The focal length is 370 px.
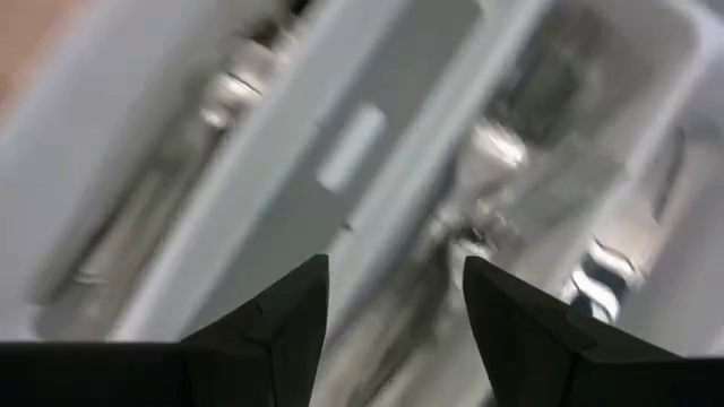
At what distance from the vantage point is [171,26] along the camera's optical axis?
14.0 centimetres

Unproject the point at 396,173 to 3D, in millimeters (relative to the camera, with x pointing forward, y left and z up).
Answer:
(146, -13, 13)

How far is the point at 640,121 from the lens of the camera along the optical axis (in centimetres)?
12.8

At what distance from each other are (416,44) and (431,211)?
78 mm

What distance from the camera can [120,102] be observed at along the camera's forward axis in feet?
0.451

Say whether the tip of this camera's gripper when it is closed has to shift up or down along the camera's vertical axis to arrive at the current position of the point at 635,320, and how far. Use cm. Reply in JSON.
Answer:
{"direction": "down", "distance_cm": 2.6}

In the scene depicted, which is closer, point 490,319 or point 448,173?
point 490,319

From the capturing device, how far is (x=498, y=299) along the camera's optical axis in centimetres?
8.4

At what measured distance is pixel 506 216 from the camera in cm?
14.3

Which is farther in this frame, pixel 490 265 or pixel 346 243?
pixel 346 243

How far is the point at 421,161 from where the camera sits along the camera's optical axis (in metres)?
0.136

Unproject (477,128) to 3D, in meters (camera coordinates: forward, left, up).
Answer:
(0.138, -0.043, 0.029)

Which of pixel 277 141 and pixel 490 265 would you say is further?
pixel 277 141

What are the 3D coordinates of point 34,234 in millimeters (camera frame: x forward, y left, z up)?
(136, 124, -11)

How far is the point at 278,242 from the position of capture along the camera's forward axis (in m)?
0.158

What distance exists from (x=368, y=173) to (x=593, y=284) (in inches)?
3.93

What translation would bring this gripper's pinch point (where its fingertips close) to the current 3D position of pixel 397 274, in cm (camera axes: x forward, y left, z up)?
(3.5, -0.3, -0.9)

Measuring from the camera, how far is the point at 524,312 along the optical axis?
0.073 meters

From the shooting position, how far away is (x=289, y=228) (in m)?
0.158

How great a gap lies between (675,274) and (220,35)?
0.200 metres

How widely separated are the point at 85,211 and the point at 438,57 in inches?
6.33

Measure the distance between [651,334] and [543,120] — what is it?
9.1cm

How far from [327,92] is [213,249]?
8.1 cm

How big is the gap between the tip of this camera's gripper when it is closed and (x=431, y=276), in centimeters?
4.0

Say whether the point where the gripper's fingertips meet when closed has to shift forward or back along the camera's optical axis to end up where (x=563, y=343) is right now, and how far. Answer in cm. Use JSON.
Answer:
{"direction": "back", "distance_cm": 4.8}
